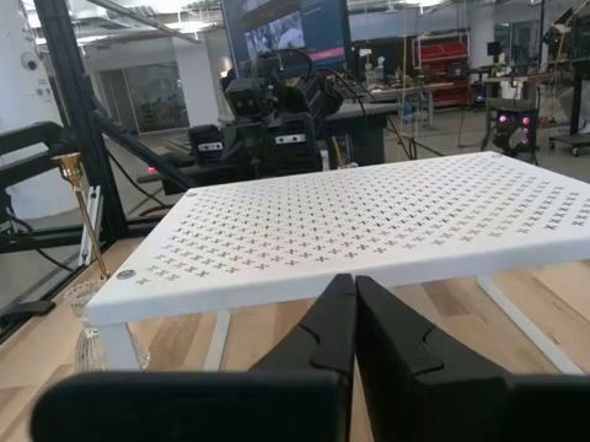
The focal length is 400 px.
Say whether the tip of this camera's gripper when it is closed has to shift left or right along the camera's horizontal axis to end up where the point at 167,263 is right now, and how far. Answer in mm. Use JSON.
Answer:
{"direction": "left", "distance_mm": 88}

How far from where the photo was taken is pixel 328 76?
2.698 feet

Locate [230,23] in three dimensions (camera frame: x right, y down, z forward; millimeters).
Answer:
(-208, -642, 1314)

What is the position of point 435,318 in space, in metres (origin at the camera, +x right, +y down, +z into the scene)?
(0.144, 0.100, 0.399)

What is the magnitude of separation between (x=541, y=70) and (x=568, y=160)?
1.002 meters

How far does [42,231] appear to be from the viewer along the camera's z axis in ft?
2.621

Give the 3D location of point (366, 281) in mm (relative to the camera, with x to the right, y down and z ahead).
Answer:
(18, 15, 99)

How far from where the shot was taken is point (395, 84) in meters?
4.274

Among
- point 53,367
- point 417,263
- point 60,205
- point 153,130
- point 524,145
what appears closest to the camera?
point 417,263

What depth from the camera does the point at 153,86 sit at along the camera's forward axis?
4.012 m

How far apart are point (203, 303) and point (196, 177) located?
0.576 m

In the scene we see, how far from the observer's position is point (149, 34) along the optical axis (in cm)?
390.8

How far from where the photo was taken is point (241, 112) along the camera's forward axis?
0.584 metres

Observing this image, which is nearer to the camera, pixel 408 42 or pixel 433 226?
pixel 433 226

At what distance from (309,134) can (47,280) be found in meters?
0.444

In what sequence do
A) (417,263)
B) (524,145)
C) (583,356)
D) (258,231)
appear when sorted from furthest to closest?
(524,145) > (583,356) > (258,231) > (417,263)

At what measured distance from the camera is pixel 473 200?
266mm

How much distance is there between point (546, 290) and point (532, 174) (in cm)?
18.2

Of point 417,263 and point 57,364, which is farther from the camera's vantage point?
point 57,364

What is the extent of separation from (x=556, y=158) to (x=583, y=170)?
1.432 feet

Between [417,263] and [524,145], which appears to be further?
[524,145]

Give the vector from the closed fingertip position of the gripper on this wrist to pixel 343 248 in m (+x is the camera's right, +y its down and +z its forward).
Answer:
(0.011, -0.004, 0.112)

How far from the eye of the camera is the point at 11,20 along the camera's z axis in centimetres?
318.9

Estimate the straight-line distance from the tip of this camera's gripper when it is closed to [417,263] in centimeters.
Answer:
9.3

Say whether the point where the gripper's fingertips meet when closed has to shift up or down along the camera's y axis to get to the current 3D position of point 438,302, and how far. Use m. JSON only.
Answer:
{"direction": "down", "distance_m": 0.070}

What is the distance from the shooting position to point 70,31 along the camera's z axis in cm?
67.2

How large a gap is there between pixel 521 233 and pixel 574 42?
4589 mm
